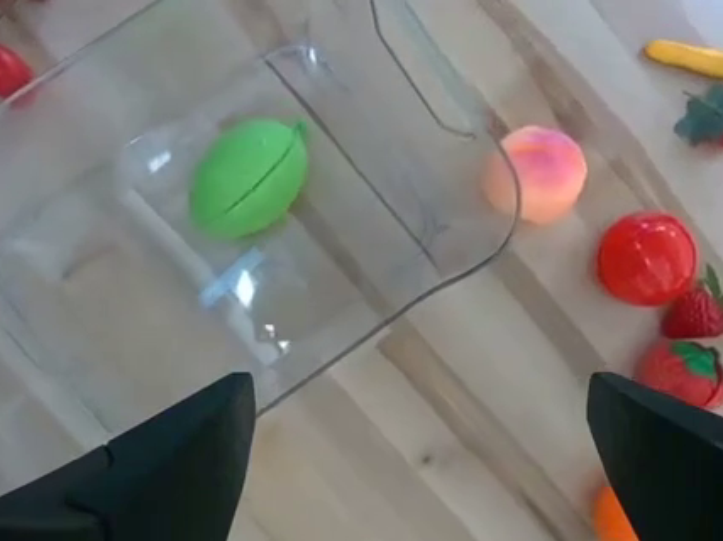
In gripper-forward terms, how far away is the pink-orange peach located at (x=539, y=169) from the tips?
Still 19.9 cm.
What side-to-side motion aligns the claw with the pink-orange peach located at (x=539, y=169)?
Something like 7.0 cm to the right.
